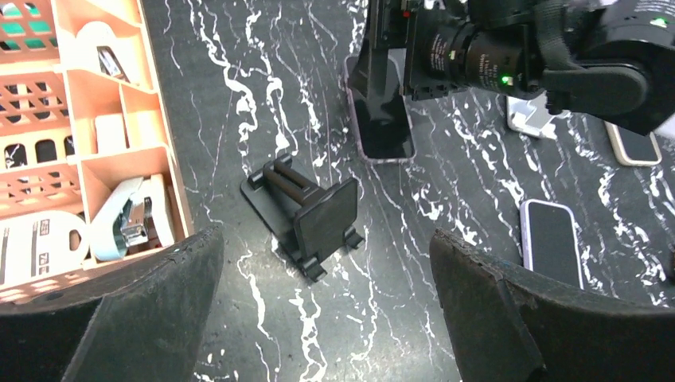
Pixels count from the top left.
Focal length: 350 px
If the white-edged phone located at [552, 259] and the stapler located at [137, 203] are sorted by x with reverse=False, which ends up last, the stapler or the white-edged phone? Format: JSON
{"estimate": "the white-edged phone"}

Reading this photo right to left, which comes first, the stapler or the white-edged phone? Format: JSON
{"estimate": "the white-edged phone"}

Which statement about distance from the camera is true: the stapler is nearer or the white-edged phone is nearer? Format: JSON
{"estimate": "the stapler is nearer"}

